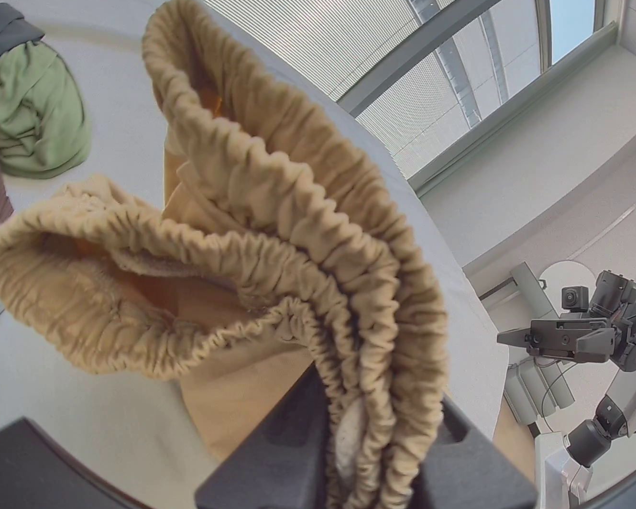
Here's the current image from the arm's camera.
What's the range from the camera to the spot at pixel x=484, y=294 (m)? -> about 2.17 metres
Tell me the distance from the viewpoint to the spot at pixel x=491, y=221. Use m. -> about 1.65 metres
Let me check the distance from the spot at pixel x=520, y=248 to the spot at pixel x=484, y=294. Use m. -> about 0.60 metres
How far into the scene is the spot at pixel x=504, y=203, counting from the camera (m)? -> about 1.58 metres
in the picture how much farther away the spot at pixel x=493, y=304 is than the spot at pixel x=448, y=142
Use m. -> about 0.42 metres
